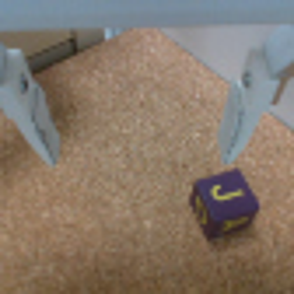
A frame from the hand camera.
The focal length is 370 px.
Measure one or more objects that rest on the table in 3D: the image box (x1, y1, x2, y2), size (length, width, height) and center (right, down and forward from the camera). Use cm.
purple letter cube: [189, 168, 259, 238], [3.6, 3.6, 3.5], [5.5, 4.4, 27.1] cm

